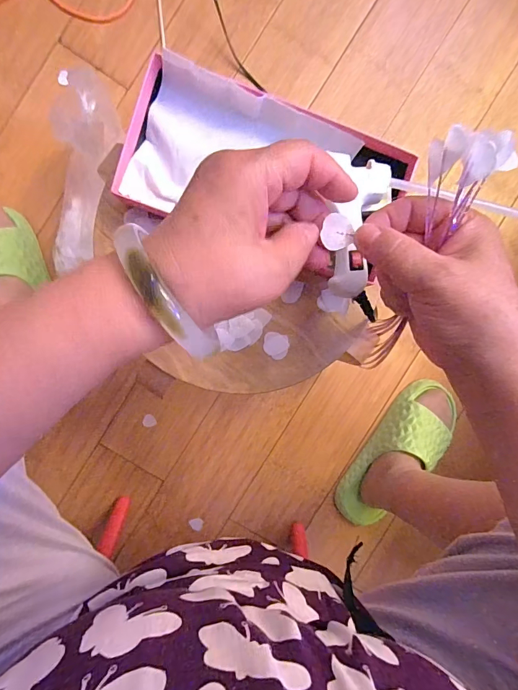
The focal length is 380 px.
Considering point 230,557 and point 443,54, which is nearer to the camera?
point 230,557

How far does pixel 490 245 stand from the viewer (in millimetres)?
209

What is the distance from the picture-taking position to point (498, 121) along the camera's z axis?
25.55 inches

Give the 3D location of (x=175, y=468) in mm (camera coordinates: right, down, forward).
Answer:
(-142, 209, 644)

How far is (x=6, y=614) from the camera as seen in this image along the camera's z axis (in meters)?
0.251

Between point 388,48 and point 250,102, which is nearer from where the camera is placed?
point 250,102

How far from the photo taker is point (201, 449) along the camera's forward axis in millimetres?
644

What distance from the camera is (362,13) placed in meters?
0.627

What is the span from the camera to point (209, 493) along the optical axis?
644 millimetres

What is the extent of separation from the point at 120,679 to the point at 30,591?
167 mm

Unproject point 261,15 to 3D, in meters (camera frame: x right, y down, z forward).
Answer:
(0.005, -0.518, 0.607)

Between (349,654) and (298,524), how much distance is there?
497 mm

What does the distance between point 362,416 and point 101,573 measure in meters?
0.456

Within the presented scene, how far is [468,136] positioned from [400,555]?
0.687 m

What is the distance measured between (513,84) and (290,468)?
0.755 meters

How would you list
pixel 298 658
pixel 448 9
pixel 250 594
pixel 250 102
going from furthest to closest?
1. pixel 448 9
2. pixel 250 102
3. pixel 250 594
4. pixel 298 658

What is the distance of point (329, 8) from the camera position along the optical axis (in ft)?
2.037

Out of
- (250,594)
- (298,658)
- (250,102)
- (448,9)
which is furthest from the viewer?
(448,9)

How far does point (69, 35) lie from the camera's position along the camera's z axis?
0.592 meters

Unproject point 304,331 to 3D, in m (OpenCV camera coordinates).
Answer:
(0.041, -0.011, 0.342)

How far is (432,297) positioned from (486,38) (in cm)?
71.5

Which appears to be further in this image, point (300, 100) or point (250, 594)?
point (300, 100)

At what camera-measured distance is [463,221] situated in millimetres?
214
